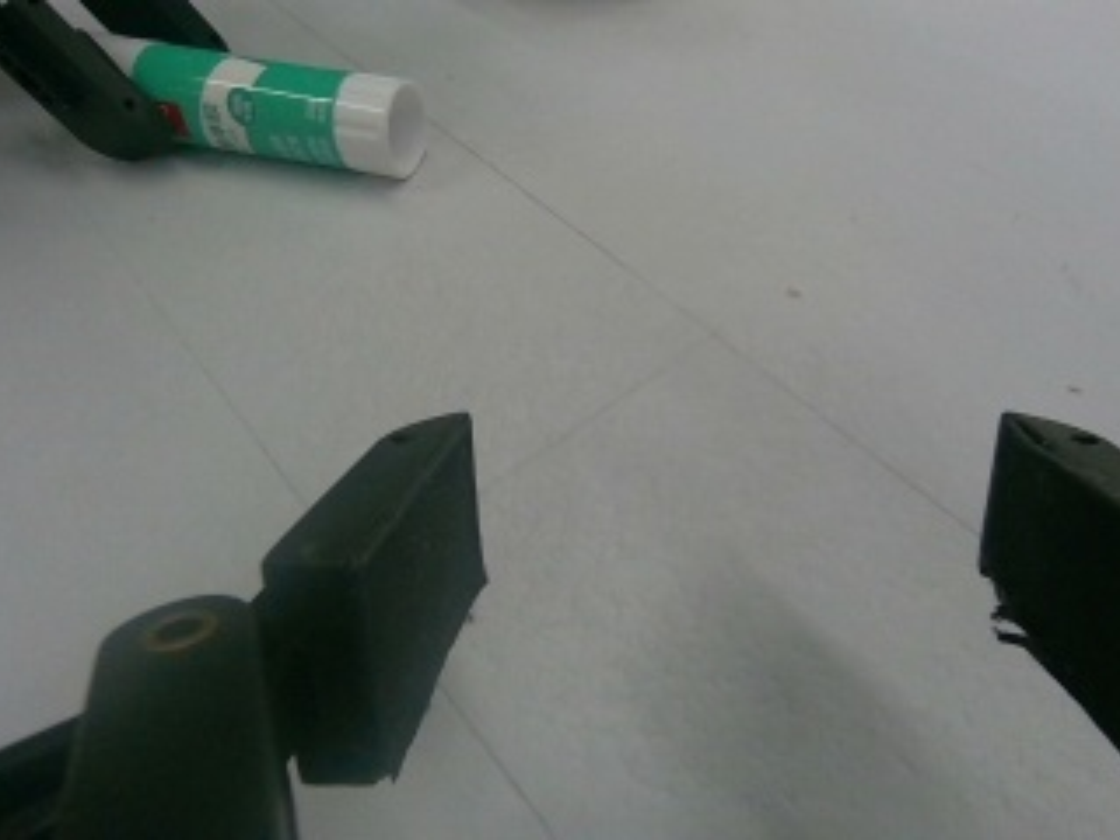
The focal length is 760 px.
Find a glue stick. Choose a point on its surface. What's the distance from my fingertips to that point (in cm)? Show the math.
Where the fingertips would meet: at (723, 463), depth ≈ 11.2 cm
Glue stick: at (292, 113), depth ≈ 19.8 cm
Forward = object depth − fingertip depth = 19.8 − 11.2 = 8.6 cm
Right of the fingertips ≈ -10.6 cm
Down from the fingertips ≈ -8.7 cm
Total distance = √(forward² + right² + down²) = √(8.6² + (-10.6)² + (-8.7)²) = 16.2 cm
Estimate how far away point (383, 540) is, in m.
0.070
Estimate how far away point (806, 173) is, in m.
0.222
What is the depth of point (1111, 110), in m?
0.253
